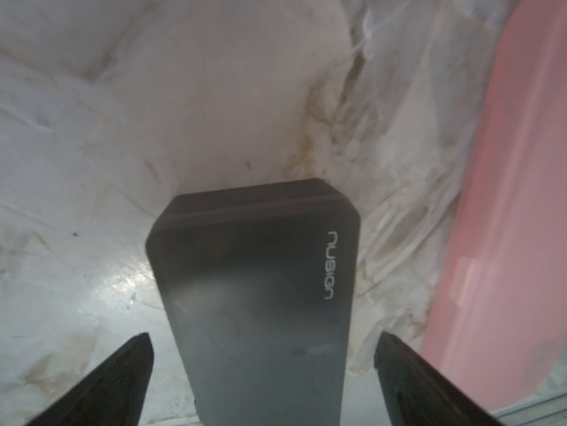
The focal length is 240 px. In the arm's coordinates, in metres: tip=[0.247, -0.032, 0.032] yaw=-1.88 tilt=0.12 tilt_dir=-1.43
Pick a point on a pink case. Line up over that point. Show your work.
Pink case: pixel (526, 267)
Going straight down, the gripper lands at: (267, 347)
Error right in the picture ≈ 0.118 m
Error up in the picture ≈ 0.021 m
Picture right, in the arm's axes = (cos(yaw), sin(yaw)) = (cos(-1.88), sin(-1.88)) = (-0.304, -0.953)
Picture up, in the arm's axes = (-sin(yaw), cos(yaw)) = (0.953, -0.304)
Move = error right × picture right + error up × picture up = 0.118 × (-0.304, -0.953) + 0.021 × (0.953, -0.304) = (-0.016, -0.119) m
New position = tip + move = (0.247, -0.032) + (-0.016, -0.119) = (0.231, -0.151) m
Distance to move = √((-0.016)² + (-0.119)²) = 0.120 m
Lined up already (within 0.02 m)? 0.120 ≥ 0.02, so no
